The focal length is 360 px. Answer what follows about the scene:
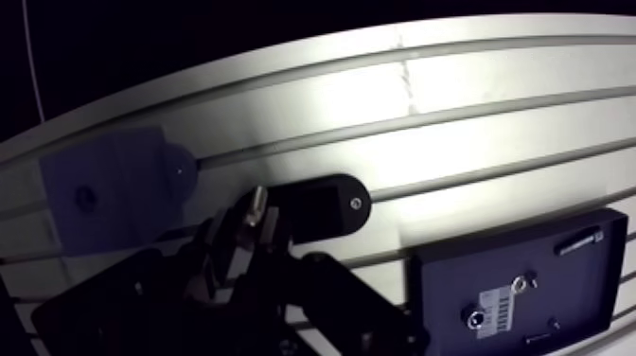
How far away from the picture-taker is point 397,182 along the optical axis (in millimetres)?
265

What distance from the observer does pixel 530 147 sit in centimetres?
25.6

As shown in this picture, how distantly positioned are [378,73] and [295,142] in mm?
79

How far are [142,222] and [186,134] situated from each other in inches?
3.24

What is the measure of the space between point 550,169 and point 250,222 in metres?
0.248

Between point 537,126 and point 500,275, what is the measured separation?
0.129m

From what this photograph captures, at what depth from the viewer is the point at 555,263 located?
27.0 centimetres

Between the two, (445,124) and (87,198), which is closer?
(87,198)

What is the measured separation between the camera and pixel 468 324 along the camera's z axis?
27.0 centimetres

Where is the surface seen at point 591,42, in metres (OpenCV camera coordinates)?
(0.250, -0.131, 0.237)

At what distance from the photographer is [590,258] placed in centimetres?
26.8

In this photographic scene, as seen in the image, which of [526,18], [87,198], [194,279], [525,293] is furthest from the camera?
[525,293]

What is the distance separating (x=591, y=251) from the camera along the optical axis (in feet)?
0.876

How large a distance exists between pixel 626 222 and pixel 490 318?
0.156m

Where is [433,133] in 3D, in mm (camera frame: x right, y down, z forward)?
(89, -41, 257)

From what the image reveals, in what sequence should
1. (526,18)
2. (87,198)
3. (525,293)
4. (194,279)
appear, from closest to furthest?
(194,279)
(87,198)
(526,18)
(525,293)

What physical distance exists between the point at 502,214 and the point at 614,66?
18.5 centimetres

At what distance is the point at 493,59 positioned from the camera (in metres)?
0.243

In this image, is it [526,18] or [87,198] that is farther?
[526,18]

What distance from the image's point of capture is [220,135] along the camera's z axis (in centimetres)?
26.3

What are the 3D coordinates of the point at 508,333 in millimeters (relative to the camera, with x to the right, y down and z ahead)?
(183, 137, 285)

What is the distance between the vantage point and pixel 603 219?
0.242 meters

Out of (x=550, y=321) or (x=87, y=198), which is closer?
(x=87, y=198)
